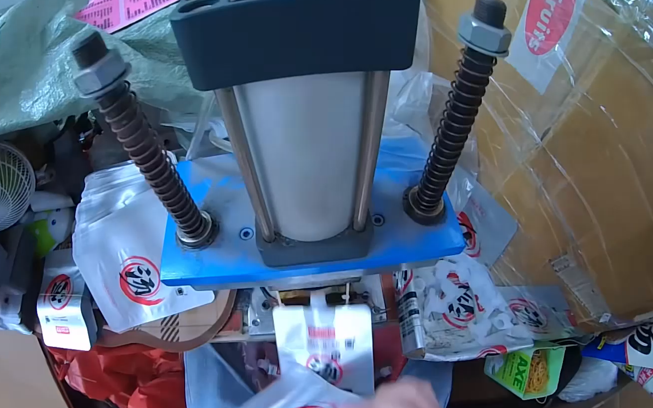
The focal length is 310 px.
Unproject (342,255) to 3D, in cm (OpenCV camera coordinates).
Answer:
(1.2, 3.6, 21.2)

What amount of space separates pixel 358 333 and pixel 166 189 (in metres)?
0.27

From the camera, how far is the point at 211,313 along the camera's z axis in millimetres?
406

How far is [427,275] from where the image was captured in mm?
423

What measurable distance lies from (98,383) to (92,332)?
61.3cm

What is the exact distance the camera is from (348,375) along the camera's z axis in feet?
1.12

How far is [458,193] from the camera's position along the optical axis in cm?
32.2

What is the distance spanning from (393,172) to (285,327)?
0.796ft

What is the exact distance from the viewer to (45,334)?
33.7 centimetres

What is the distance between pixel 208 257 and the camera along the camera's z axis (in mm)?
208

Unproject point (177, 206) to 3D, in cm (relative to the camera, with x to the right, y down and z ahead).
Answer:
(-9.8, 0.1, 18.5)

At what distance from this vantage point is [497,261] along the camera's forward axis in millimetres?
329

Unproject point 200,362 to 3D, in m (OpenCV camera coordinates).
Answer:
(-0.212, 0.275, 0.445)

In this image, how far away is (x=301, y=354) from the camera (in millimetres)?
360

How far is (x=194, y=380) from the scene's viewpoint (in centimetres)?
42.8
